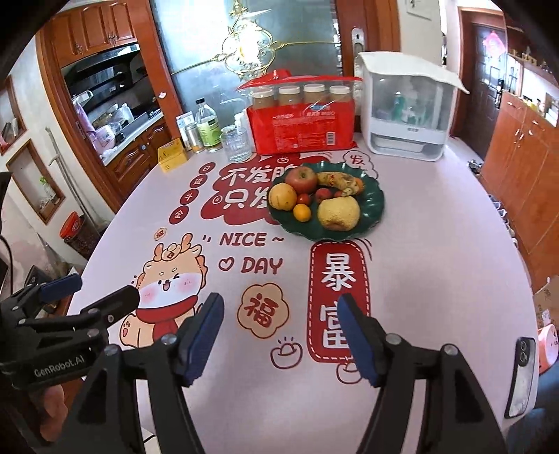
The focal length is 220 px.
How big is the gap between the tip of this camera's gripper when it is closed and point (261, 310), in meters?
0.20

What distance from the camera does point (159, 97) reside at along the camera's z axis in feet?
1.93

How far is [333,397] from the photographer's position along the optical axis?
217mm

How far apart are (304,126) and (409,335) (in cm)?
52.2

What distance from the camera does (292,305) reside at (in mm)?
311

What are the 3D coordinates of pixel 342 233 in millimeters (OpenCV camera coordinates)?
(106, -12, 352)

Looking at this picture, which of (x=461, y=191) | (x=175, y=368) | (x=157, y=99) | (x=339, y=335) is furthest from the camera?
(x=157, y=99)

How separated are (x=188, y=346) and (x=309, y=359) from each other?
23.7 centimetres

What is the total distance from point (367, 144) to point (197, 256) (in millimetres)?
519

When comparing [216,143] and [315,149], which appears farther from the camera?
[216,143]

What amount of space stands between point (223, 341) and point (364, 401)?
22.0 centimetres

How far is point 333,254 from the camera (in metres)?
0.35

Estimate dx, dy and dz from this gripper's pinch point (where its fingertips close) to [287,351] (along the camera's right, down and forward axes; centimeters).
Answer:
(0.9, 11.8, 13.9)

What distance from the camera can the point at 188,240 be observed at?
16.79 inches

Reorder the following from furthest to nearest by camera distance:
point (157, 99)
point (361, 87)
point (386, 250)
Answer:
point (157, 99)
point (361, 87)
point (386, 250)

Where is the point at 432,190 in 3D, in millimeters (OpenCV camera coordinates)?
(375, -124, 420)

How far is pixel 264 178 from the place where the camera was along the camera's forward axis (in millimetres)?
519

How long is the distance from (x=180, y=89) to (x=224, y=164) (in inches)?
15.80

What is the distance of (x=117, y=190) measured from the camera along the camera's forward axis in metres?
1.11

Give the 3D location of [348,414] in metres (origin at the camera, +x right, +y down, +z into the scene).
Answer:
(0.089, 0.227, 0.198)

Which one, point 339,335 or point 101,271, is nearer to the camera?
point 339,335

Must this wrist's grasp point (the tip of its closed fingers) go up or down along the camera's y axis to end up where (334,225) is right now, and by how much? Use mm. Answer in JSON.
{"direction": "up", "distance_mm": 61}

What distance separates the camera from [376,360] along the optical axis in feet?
0.20

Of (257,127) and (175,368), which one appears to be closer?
(175,368)

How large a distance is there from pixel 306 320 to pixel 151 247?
1.241ft

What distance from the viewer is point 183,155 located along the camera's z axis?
0.65 m

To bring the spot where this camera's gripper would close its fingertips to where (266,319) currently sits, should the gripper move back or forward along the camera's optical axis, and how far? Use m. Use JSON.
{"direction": "forward", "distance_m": 0.173}
